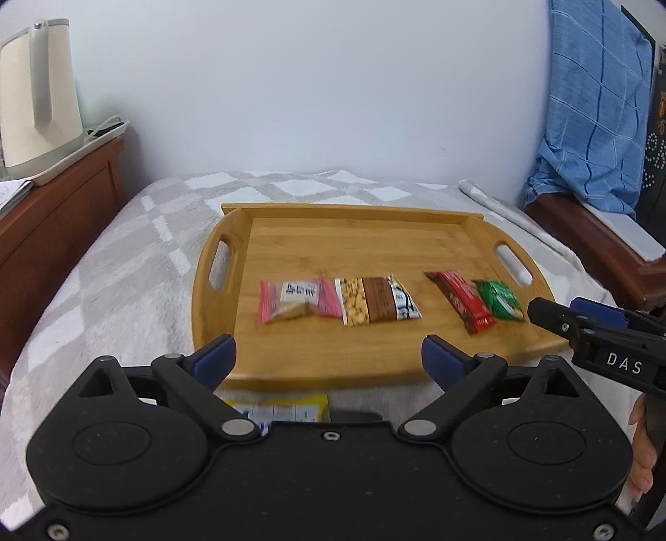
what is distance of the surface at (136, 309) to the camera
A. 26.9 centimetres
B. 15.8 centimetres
A. 26.9 centimetres

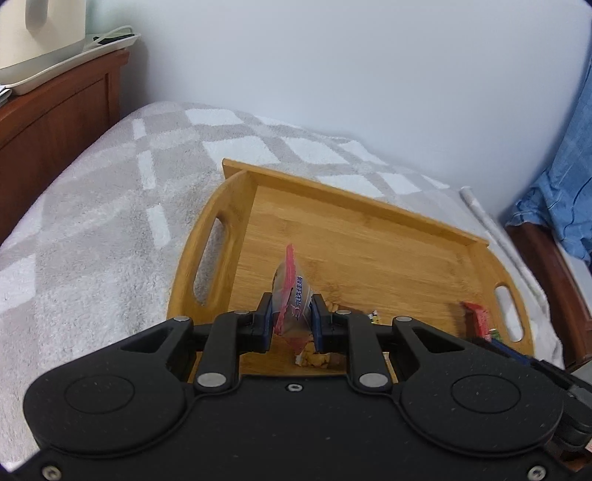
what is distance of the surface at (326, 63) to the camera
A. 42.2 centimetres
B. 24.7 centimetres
A. 42.2 centimetres

